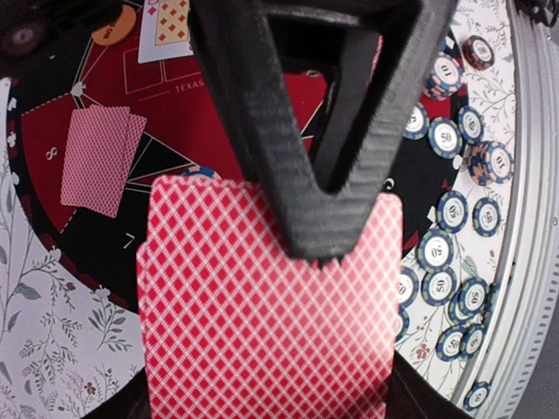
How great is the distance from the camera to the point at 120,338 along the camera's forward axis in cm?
22.0

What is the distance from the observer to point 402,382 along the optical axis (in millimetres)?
62

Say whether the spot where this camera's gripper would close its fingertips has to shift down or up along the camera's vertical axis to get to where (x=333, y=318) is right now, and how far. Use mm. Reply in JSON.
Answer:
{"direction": "up", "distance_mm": 25}

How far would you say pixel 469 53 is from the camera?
0.243 m

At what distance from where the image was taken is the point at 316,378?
64 millimetres

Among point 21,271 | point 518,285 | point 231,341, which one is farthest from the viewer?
point 518,285

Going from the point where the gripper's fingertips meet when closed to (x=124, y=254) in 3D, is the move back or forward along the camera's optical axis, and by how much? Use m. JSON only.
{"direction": "forward", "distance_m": 0.128}

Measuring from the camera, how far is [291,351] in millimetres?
64

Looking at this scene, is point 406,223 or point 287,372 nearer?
point 287,372

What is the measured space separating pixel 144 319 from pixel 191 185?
3.2cm

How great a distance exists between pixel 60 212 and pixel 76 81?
0.124 m

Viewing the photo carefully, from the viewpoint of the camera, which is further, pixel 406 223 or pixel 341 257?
pixel 406 223

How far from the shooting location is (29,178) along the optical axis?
0.216 meters

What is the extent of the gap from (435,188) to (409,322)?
122 mm

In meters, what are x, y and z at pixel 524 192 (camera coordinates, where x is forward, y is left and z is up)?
(0.251, -0.274, 0.014)

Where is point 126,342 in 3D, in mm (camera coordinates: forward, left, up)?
(220, 133, -121)

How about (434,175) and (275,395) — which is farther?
(434,175)

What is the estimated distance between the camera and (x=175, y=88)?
228mm

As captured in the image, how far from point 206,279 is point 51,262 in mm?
249

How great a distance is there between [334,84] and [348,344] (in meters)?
0.083

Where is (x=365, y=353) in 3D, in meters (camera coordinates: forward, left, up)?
(0.067, -0.023, -0.038)

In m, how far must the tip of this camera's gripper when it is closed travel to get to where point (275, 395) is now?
0.032

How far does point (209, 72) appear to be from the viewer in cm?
8.7

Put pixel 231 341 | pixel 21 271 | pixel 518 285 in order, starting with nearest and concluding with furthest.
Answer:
pixel 231 341 < pixel 21 271 < pixel 518 285

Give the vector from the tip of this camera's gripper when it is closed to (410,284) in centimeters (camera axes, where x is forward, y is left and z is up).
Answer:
(14.2, -11.6, -1.7)

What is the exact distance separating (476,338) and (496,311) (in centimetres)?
3.8

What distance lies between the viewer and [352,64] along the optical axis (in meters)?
0.095
